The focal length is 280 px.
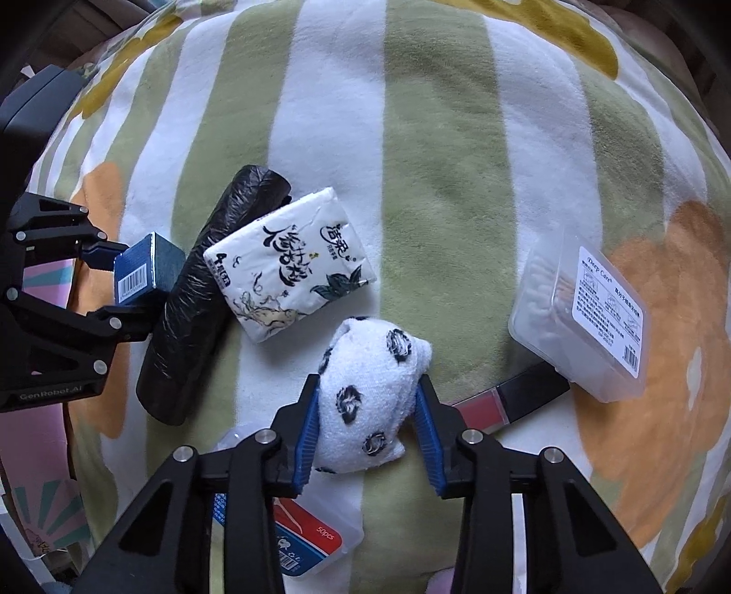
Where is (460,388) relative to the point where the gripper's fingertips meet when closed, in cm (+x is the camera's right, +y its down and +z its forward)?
(5.2, 0.6, 1.7)

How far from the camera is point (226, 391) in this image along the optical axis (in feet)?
0.497

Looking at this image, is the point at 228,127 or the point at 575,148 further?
the point at 228,127

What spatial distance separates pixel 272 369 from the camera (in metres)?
0.153

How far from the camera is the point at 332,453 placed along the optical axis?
0.348 ft

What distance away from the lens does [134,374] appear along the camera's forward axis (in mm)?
157

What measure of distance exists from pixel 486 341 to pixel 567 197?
0.120 m

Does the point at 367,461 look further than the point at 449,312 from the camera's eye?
No

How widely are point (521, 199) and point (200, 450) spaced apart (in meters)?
0.270

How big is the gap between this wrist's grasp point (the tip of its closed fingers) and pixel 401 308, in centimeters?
5.0

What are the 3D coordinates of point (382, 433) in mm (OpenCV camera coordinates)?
(7, 50, 108)

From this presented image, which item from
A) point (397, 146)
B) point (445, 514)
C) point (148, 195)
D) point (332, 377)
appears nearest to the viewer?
point (332, 377)

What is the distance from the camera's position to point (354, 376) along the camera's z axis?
0.108 m

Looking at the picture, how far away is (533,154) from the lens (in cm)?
14.5

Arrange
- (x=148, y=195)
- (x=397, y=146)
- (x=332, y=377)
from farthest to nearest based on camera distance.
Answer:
(x=148, y=195) > (x=397, y=146) > (x=332, y=377)

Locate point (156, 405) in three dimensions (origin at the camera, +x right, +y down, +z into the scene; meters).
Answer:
(-0.127, 0.056, 0.128)

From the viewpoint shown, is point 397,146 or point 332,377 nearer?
point 332,377

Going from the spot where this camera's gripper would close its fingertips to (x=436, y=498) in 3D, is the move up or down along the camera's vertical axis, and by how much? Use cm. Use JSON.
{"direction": "down", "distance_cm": 7.3}

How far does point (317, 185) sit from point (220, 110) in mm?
139

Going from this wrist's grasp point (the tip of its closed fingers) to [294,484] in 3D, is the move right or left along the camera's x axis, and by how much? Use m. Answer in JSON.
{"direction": "left", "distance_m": 0.021}

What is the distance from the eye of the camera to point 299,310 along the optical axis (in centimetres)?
12.6

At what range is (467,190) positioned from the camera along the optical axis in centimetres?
15.5

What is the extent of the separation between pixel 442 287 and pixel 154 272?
0.542 ft

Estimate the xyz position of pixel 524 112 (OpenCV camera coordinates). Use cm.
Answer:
(11.4, -14.4, 13.9)

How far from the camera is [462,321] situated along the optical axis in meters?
0.150

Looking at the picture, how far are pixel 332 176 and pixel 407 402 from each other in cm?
14.1

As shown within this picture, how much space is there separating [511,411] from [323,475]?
0.111 metres
